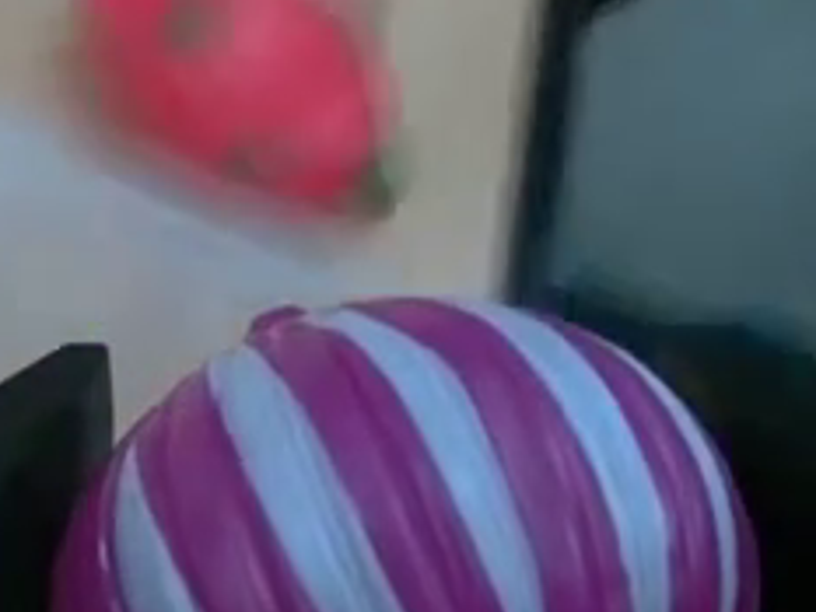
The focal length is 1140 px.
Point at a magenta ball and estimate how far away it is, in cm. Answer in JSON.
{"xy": [404, 599], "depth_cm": 6.9}
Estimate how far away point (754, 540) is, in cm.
8.6
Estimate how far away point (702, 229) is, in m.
1.38
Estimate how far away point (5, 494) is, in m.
0.08
